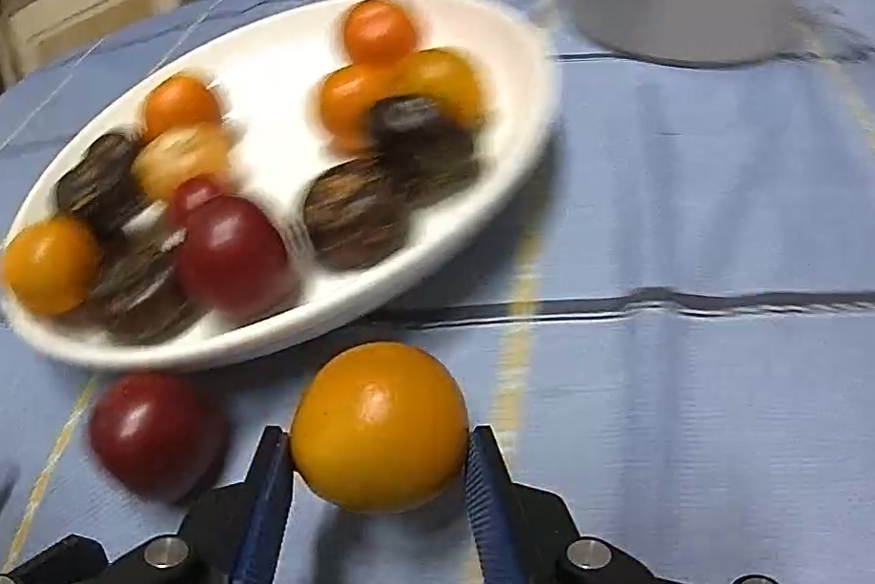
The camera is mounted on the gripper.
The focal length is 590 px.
Q1. Is the small orange located at (378, 426) too wide to fit between gripper fingers opened all the way to 2in?
A1. No

Q2. Is the white plate located at (268, 66) closer to the camera than the small orange located at (378, 426)? Answer closer if so, farther if not.
A2. Farther

Q3. Picture the camera frozen in place: which way must the white plate located at (268, 66) move to reach the horizontal centre of the image?
A3. Right

Q4. To bring the small orange located at (378, 426) over to the white plate located at (268, 66), does the robot need to move it down or up in the image?
A4. Up

